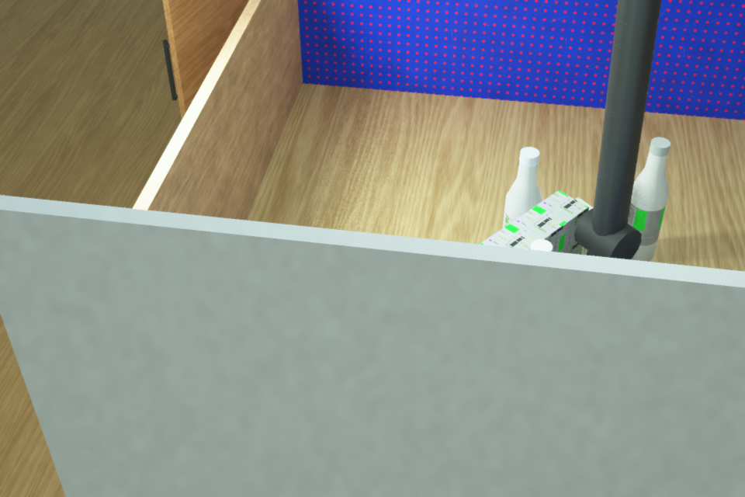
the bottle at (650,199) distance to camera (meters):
1.6
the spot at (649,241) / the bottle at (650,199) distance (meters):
0.1
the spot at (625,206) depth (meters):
1.4
